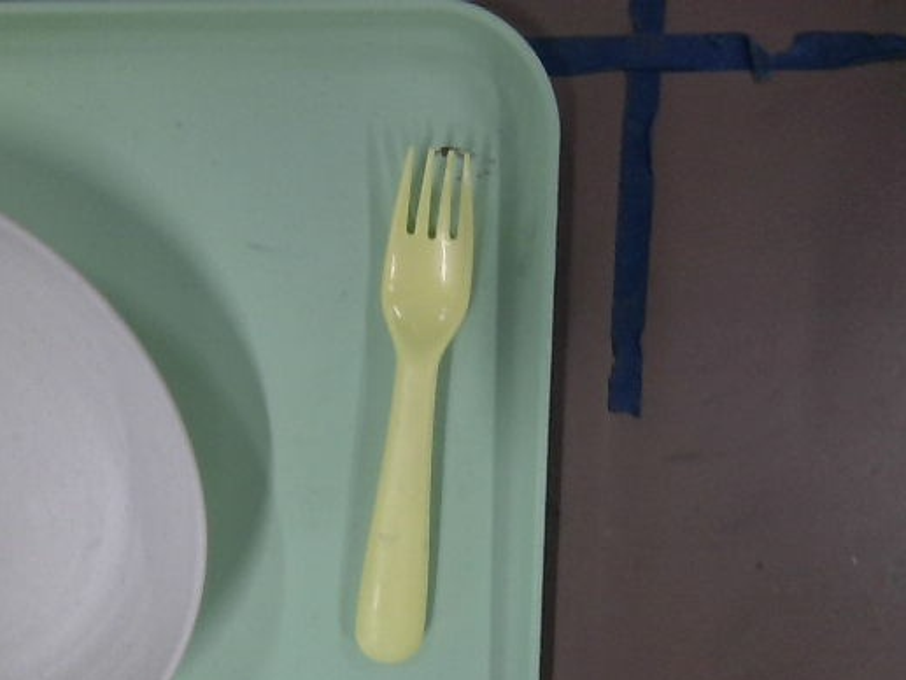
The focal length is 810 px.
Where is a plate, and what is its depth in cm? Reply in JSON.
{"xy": [51, 468], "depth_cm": 24.6}
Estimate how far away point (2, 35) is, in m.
0.216
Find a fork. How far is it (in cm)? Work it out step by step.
Pixel: (428, 262)
Endpoints: (392, 660), (438, 149)
Size in pixels = sqrt((438 - 392)^2 + (660 - 149)^2) = 513 px
Physical size: about 15.9 cm
Distance from the camera = focal length * physical size / size in pixels = 810 * 15.9 / 513 = 25.1 cm
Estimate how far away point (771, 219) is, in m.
0.237
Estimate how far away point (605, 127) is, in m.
0.228
